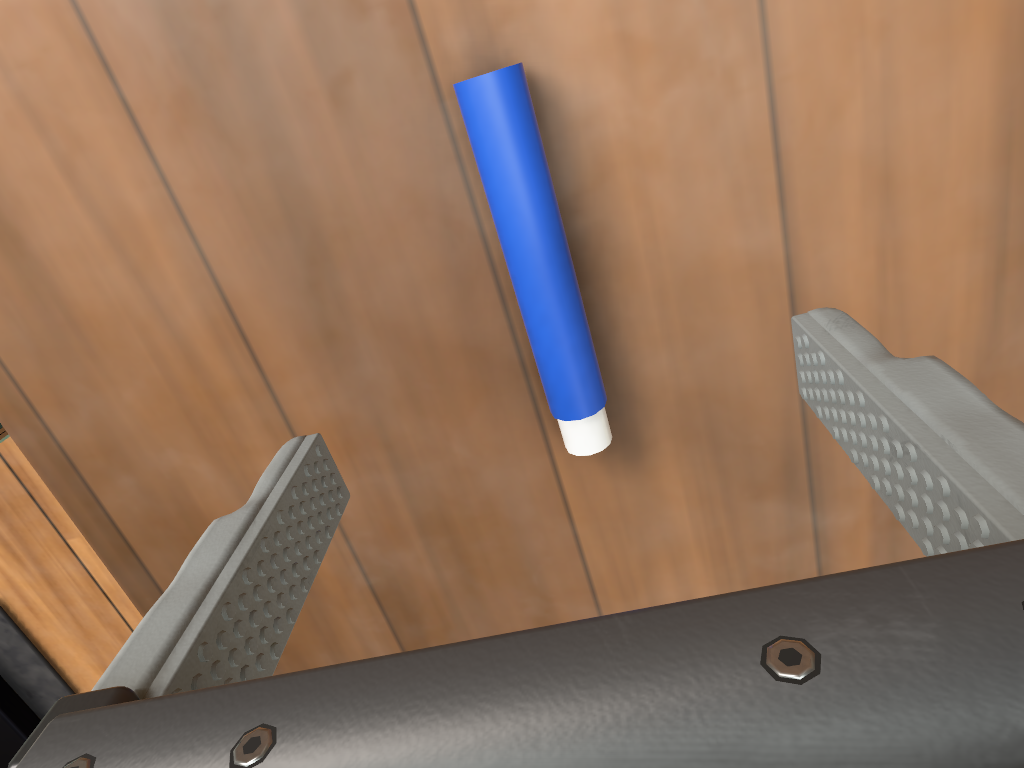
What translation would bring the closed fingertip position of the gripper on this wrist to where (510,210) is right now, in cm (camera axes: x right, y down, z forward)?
(-1.0, -7.2, 8.8)

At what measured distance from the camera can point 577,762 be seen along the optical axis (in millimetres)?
52

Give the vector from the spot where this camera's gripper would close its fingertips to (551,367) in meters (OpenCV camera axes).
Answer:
(0.007, -0.014, 0.117)

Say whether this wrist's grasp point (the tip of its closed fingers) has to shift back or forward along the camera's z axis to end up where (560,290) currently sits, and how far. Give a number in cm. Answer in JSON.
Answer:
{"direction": "forward", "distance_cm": 10.2}

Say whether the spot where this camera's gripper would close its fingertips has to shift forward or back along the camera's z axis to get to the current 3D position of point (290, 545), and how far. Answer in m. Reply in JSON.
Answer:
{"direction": "back", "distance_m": 0.020}

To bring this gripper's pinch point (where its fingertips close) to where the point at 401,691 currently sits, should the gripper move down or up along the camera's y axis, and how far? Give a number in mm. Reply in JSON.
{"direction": "down", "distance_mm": 23}

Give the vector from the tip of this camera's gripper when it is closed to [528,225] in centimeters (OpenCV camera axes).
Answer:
(-0.3, -6.6, 8.9)

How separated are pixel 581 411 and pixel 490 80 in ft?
0.44

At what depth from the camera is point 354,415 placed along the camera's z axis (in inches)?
12.28

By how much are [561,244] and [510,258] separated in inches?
0.81

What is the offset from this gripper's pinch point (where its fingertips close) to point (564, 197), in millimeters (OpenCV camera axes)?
(12, -83, 109)

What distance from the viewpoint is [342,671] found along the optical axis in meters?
0.07

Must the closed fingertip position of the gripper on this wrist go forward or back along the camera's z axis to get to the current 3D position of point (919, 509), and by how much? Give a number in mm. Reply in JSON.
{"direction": "back", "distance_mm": 55}

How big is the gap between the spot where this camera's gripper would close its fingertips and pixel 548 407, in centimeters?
15.4

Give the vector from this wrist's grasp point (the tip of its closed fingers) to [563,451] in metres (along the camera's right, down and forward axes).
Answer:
(0.016, 0.026, 0.164)

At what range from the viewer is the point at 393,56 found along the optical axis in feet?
0.79

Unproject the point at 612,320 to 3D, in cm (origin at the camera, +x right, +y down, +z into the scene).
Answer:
(4.4, -2.8, 28.5)

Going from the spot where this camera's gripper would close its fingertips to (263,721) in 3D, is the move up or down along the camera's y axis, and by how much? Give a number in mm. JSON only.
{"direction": "down", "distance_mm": 27}

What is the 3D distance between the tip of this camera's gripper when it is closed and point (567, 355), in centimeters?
11.5
